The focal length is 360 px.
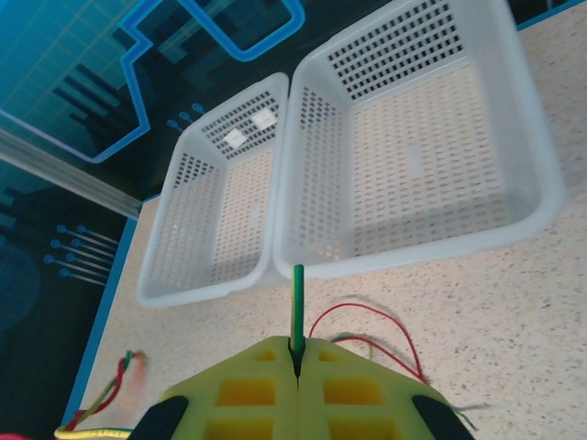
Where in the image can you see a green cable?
(298,302)

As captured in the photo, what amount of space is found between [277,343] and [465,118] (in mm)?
433

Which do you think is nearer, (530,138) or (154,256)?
(530,138)

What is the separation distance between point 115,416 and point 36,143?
581mm

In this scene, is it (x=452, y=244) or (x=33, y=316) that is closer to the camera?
(x=452, y=244)

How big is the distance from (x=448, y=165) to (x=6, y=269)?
0.827 metres

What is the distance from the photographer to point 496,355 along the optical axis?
317 millimetres

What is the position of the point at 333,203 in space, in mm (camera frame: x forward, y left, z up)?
(472, -50, 27)

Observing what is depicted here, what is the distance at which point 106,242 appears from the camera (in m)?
0.887

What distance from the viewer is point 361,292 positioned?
425 mm

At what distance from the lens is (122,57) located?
0.558 metres

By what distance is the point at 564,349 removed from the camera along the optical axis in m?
0.291

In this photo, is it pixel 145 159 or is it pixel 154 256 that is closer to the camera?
pixel 154 256

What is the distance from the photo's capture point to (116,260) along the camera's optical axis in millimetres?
884

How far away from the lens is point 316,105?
0.518 m

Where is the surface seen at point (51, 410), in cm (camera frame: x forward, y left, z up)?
(72.0, 49.3, -37.8)

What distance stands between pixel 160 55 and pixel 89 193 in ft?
1.527

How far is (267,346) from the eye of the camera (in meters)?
0.084
